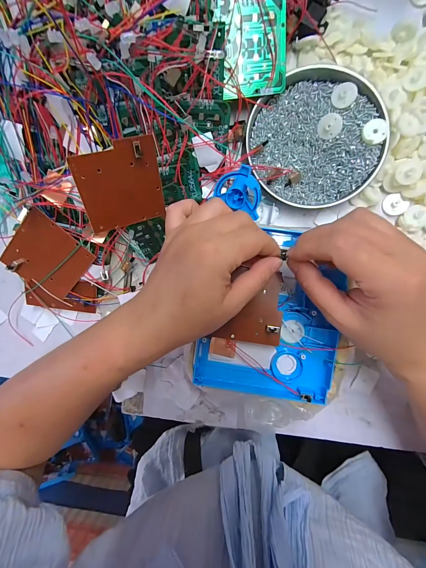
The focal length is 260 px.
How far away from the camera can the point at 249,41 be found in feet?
0.800

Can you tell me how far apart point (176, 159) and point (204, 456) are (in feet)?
1.121

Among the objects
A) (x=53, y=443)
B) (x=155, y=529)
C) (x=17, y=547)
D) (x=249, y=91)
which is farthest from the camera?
(x=249, y=91)

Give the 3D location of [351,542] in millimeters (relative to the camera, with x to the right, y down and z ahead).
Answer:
(110, 205, 207)

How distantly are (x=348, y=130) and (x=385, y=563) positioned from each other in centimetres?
37.5

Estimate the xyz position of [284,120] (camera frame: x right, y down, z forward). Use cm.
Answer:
(7.7, -17.5, 28.0)

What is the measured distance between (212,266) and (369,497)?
369mm

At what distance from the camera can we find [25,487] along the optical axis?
0.219 metres

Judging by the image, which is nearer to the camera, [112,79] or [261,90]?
[112,79]

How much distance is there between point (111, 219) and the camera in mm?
251

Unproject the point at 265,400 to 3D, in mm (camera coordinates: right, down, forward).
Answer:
(53, 117, 264)

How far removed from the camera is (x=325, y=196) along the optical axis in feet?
0.917

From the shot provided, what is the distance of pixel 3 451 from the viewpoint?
21.4 cm

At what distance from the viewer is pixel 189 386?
0.301m

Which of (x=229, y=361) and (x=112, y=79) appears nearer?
(x=112, y=79)

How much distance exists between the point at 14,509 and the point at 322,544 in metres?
0.225

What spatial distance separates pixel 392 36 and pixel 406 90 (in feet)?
0.188

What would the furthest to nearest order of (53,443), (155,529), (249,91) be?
(249,91), (53,443), (155,529)

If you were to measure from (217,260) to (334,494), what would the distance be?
327mm

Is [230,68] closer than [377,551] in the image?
No

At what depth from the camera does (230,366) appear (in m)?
0.272

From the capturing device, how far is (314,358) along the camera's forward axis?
264 mm

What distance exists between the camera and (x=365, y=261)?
0.160 m
